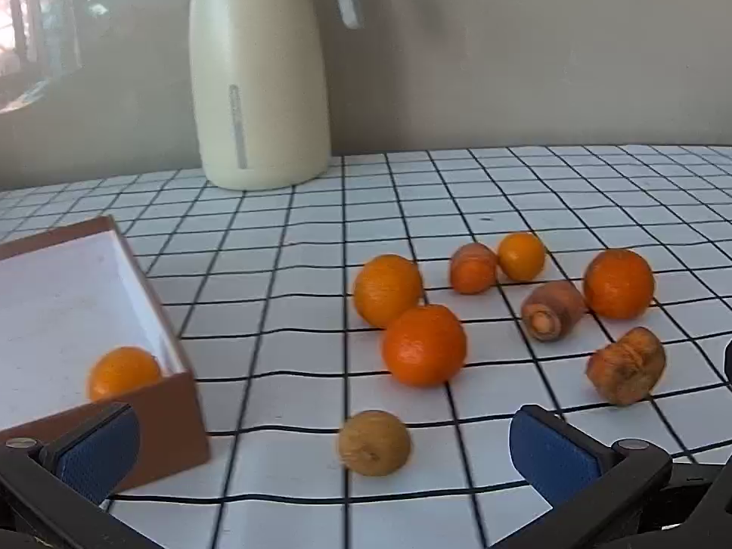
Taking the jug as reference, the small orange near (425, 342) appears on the right side in the photo.
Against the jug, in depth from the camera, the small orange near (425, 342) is closer.
